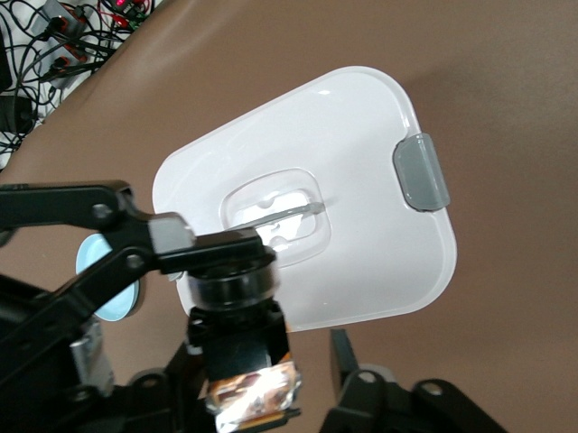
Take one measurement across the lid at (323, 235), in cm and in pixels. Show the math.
Actual span ≈ 23.9 cm
Endpoints: (259, 107), (365, 319)
Span in the image = √((365 − 259)² + (319 − 107)²) = 237 px
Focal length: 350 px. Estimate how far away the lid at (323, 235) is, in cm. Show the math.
Distance from the camera = focal length × actual span ÷ span in the image = 350 × 23.9 ÷ 237 = 35.3 cm
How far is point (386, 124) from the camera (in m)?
0.308
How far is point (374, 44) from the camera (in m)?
0.454
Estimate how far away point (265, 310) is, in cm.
12.1
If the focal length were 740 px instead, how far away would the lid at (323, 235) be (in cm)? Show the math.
Distance from the camera = focal length × actual span ÷ span in the image = 740 × 23.9 ÷ 237 = 74.6 cm
